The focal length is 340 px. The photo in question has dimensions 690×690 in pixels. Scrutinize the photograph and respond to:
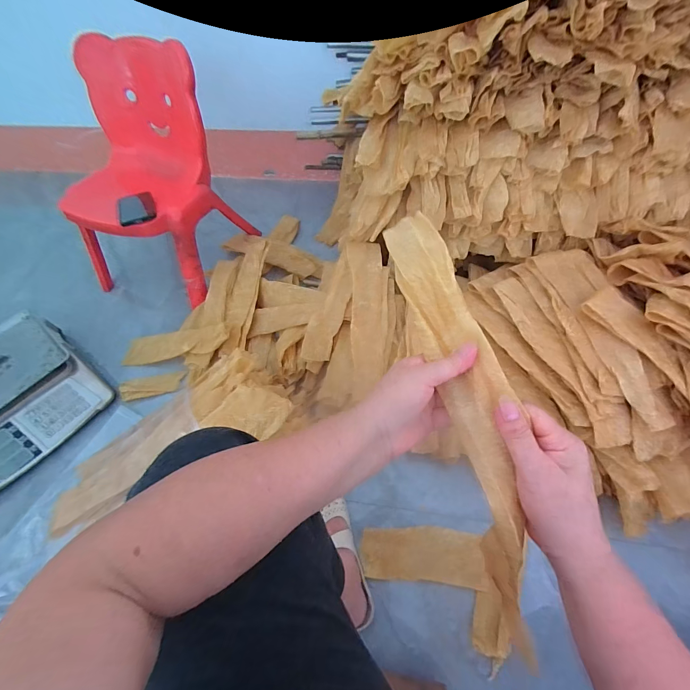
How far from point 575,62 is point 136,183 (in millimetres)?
1052

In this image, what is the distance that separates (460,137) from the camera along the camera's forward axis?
69.4 cm

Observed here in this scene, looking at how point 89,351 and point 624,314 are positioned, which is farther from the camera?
point 89,351

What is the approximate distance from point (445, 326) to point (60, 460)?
3.006 feet

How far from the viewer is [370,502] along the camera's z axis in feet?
2.311

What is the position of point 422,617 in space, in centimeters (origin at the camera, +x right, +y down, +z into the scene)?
(13.6, 47.8, 59.2)

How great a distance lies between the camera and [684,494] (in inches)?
22.34

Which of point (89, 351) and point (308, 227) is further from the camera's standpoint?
point (308, 227)

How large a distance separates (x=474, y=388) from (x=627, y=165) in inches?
28.12

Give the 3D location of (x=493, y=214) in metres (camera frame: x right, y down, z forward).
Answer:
(0.313, -0.275, 0.712)

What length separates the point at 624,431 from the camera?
58.8cm

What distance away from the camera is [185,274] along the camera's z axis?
0.884m

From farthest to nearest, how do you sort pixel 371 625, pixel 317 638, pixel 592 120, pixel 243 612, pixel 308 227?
pixel 308 227, pixel 592 120, pixel 371 625, pixel 317 638, pixel 243 612

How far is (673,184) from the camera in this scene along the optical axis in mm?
692

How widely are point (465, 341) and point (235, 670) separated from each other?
1.078ft

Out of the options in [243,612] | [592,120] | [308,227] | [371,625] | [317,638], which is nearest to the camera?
[243,612]

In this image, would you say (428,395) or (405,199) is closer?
(428,395)

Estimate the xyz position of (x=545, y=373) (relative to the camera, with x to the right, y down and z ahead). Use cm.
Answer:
(38.0, 5.4, 63.9)

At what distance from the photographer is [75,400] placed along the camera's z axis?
78.9cm

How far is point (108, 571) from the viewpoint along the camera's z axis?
20.6 centimetres

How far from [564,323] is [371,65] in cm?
65.8

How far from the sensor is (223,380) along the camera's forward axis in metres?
0.647

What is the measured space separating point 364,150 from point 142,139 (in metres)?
0.610
